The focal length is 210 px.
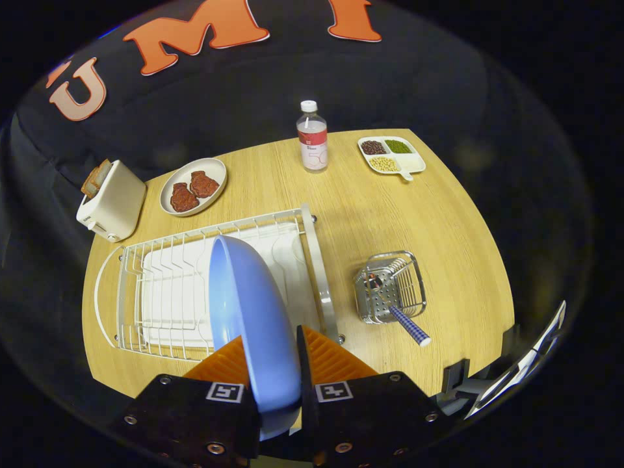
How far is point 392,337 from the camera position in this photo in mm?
293

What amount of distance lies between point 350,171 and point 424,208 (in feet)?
0.609

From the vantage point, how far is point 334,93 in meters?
0.458

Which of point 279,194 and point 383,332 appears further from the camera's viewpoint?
point 279,194

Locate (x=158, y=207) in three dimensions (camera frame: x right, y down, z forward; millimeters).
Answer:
(-396, -86, 451)

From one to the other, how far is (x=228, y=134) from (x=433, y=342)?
765 millimetres

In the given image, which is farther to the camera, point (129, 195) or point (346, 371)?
point (129, 195)

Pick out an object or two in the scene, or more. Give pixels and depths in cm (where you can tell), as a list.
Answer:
- spoon (399, 312)
- small metal basket (390, 286): 31.1 cm
- clear bottle (312, 136)
- white toaster (113, 201): 33.3 cm
- wooden table (441, 227): 37.4 cm
- blue plate (250, 312): 9.0 cm

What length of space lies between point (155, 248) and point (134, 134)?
46.4 centimetres

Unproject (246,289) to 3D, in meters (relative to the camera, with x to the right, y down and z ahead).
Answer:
(-0.032, 0.032, 0.100)

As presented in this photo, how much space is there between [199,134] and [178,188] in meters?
0.221

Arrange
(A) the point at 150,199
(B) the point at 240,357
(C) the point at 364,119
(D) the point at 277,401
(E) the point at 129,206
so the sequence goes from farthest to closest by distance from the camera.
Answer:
1. (C) the point at 364,119
2. (A) the point at 150,199
3. (E) the point at 129,206
4. (B) the point at 240,357
5. (D) the point at 277,401

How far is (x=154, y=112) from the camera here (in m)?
0.383

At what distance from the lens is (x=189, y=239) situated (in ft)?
1.261

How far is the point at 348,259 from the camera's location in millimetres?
366

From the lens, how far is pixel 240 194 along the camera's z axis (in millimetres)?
461

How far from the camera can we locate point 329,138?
1.716ft

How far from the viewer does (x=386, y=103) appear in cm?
48.9
